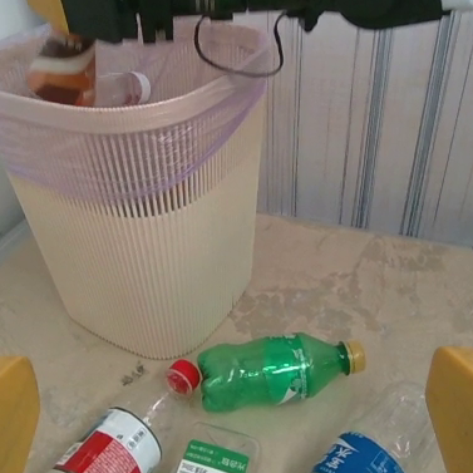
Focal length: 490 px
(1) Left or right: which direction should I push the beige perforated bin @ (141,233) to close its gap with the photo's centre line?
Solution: Right.
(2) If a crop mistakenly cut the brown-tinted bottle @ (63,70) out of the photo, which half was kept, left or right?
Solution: Right.
